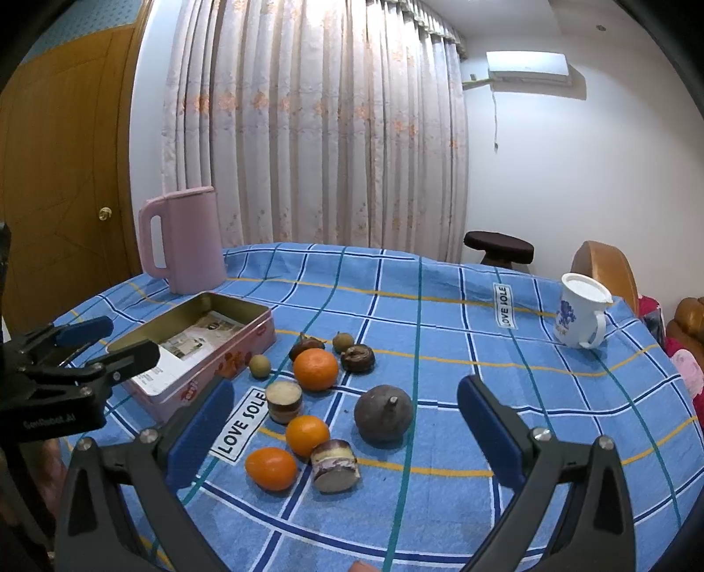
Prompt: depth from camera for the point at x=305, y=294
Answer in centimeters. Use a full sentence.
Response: The distance between the lens and the point at x=305, y=294 is 49.0 centimeters.

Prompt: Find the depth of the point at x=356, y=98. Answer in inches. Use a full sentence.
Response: The range from the camera to the point at x=356, y=98 is 47.6 inches.

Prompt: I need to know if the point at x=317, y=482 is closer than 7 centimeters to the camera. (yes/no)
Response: No.

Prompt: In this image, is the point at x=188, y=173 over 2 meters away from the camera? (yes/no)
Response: No.

